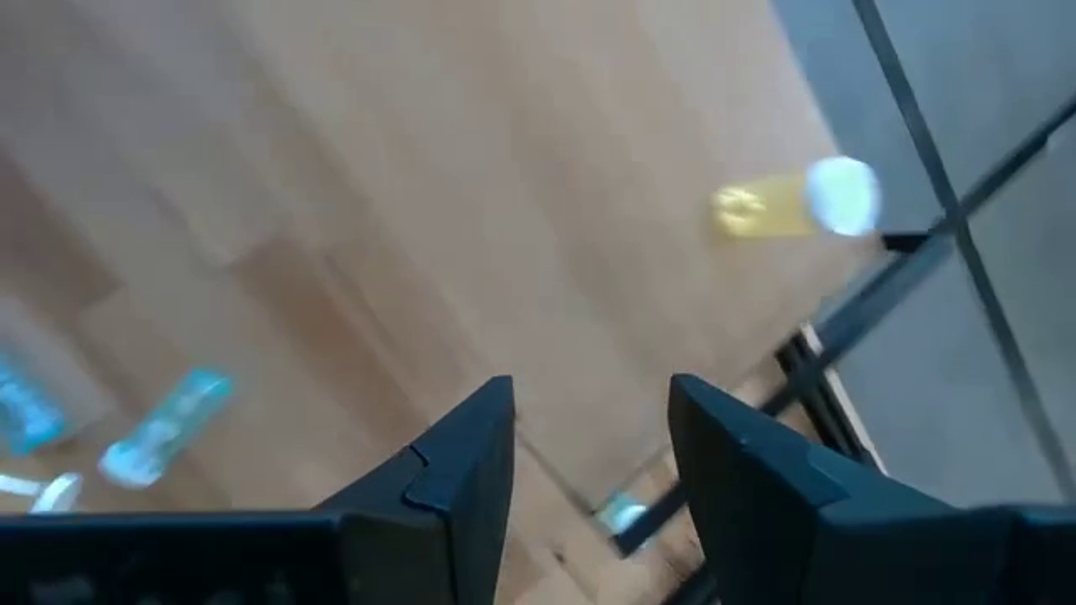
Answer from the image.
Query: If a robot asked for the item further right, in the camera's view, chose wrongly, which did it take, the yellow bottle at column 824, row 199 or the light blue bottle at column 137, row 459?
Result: the light blue bottle
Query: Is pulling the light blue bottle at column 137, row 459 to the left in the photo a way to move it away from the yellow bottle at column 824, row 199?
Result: yes
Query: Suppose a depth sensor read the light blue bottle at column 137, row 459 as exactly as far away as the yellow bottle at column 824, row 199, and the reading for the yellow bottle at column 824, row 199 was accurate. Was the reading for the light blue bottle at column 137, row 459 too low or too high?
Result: too low
